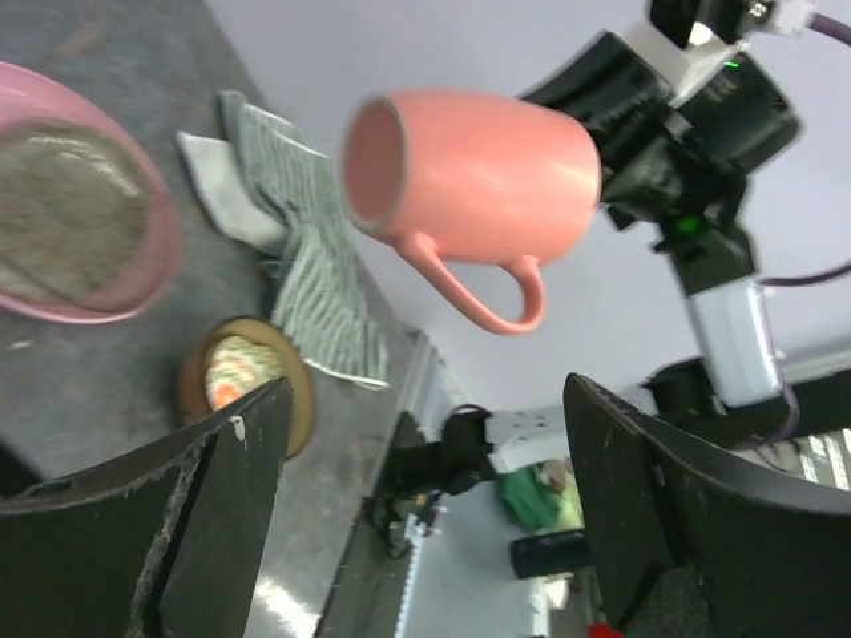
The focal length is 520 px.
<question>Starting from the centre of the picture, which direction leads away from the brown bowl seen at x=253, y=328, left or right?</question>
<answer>right</answer>
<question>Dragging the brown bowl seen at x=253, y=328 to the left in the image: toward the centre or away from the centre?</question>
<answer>away from the centre</answer>
